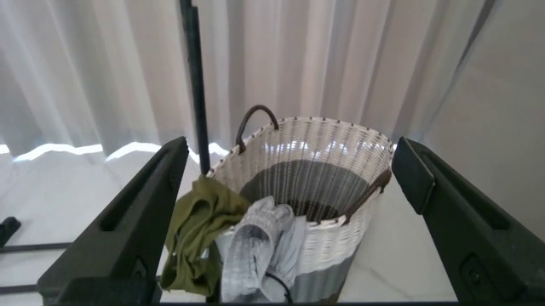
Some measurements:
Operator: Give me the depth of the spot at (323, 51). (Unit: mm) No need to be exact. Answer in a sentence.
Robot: In camera coordinates, the spot at (323, 51) has a depth of 1138mm.
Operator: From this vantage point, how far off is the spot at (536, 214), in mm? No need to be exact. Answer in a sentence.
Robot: From the viewpoint of this photo, the spot at (536, 214) is 783mm away.
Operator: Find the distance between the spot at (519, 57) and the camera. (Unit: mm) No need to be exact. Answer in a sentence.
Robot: Seen from the camera, the spot at (519, 57) lies at a depth of 874mm.
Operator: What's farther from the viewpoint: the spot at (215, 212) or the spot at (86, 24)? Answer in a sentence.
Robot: Comparing the spot at (86, 24) and the spot at (215, 212), the more distant object is the spot at (86, 24).
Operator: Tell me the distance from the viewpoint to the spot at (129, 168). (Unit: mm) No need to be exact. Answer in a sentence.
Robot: The spot at (129, 168) sits 1210mm from the camera.
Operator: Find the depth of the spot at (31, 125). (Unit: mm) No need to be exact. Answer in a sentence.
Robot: The camera sees the spot at (31, 125) at a depth of 1240mm.
